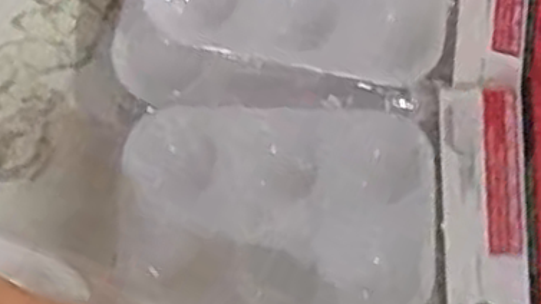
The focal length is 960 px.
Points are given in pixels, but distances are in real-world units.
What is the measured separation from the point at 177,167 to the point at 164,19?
0.196 ft

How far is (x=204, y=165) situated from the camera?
0.387 metres

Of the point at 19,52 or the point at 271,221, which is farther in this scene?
the point at 19,52

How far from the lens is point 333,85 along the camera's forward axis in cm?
38.9

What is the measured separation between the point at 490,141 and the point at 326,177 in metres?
0.069

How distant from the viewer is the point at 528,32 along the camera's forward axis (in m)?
0.416

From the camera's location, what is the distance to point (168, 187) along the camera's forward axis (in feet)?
1.271

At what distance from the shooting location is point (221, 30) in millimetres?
388

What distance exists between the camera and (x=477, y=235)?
38.9 centimetres

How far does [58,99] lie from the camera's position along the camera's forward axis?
41.7cm

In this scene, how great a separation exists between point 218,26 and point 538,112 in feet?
0.443

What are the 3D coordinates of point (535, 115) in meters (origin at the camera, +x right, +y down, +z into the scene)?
(0.108, -0.015, 0.392)

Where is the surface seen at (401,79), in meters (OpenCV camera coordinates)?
(0.053, -0.030, 0.392)

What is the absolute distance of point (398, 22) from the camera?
39.5 centimetres

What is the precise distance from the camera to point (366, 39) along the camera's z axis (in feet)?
1.286

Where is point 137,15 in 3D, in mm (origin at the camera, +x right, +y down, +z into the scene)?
(-54, -56, 388)

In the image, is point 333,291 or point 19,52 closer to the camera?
point 333,291

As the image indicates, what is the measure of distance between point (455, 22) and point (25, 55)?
18.9 centimetres

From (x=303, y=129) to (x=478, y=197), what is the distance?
0.251 feet

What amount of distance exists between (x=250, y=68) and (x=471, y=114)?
0.302ft
